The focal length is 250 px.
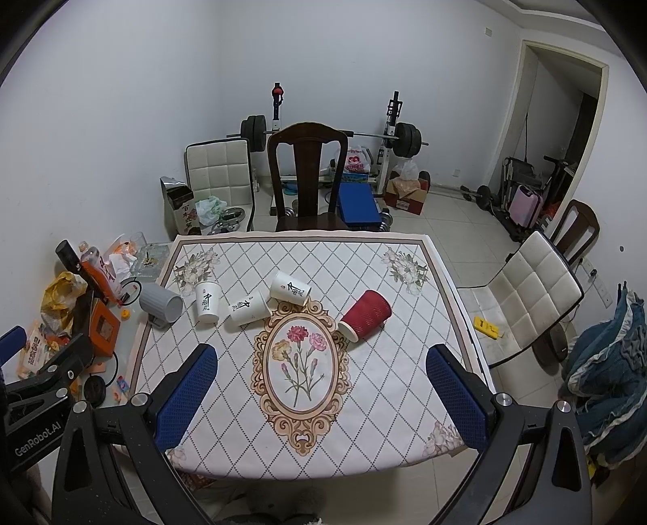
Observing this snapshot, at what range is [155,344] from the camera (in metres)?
0.520

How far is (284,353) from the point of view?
0.545m

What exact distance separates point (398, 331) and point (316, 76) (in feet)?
6.993

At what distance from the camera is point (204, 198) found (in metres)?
1.396

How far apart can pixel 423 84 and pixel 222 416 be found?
106.72 inches

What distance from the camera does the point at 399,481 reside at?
81.6 centimetres

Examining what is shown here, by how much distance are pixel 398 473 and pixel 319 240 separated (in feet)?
3.632

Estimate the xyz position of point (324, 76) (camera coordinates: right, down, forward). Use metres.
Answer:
(0.028, -1.702, 1.651)

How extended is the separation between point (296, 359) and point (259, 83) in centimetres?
218.3

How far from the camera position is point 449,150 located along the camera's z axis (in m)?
2.256

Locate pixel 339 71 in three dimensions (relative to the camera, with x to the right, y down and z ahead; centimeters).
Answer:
(14.9, -175.2, 161.7)

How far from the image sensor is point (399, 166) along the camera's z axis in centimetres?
209.6

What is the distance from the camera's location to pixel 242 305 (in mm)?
554

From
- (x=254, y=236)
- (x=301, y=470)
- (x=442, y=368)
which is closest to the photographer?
(x=442, y=368)

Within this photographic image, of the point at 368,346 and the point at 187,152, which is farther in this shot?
the point at 187,152

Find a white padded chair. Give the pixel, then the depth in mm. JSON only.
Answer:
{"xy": [530, 290], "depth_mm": 833}

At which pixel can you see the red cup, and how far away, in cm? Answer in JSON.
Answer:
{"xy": [365, 314], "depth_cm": 54.6}

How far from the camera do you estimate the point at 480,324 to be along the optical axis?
3.098 ft

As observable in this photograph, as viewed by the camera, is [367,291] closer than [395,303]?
Yes

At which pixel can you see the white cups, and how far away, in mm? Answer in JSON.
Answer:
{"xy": [208, 301], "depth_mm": 556}

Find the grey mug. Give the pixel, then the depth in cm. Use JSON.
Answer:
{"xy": [161, 303], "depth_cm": 52.0}
